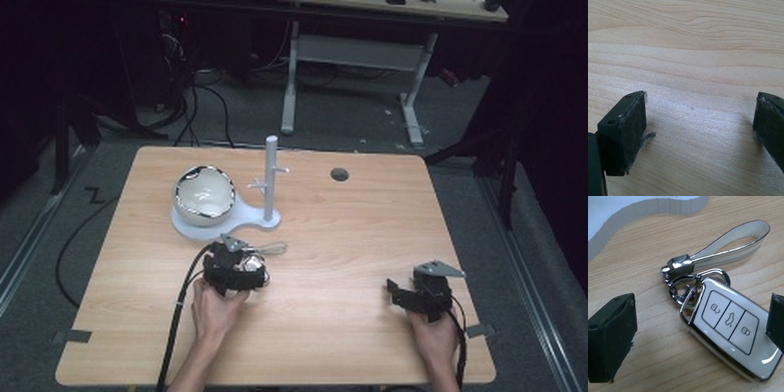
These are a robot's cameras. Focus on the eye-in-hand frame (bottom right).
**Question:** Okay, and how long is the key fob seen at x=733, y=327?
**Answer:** Roughly 53mm

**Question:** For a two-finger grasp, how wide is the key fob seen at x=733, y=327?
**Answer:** Roughly 37mm

